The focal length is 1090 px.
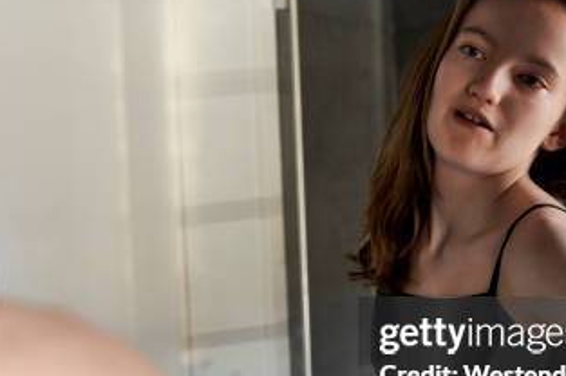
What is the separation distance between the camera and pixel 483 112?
1851mm

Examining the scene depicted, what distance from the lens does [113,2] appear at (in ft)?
7.24

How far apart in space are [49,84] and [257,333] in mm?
661

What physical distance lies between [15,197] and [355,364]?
0.76 m

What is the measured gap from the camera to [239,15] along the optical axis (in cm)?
205

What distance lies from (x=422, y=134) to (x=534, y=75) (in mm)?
219

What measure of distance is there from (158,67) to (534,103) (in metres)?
0.75

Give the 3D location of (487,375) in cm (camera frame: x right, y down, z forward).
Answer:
(35, 32, 186)

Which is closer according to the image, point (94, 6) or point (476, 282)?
point (476, 282)

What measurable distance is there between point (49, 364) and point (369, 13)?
5.05 feet

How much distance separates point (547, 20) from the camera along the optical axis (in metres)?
1.79

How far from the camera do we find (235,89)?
2.07m

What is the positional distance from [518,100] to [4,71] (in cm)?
101

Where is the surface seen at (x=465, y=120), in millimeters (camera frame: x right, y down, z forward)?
(310, -115, 1866)

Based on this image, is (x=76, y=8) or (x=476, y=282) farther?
(x=76, y=8)

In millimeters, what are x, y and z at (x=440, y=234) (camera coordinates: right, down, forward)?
(273, 80, 1898)

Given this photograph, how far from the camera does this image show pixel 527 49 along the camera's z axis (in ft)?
5.94

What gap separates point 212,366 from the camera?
2.18 meters

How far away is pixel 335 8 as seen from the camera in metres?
1.95

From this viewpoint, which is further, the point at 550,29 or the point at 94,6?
the point at 94,6

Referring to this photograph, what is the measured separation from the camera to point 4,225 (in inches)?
85.7
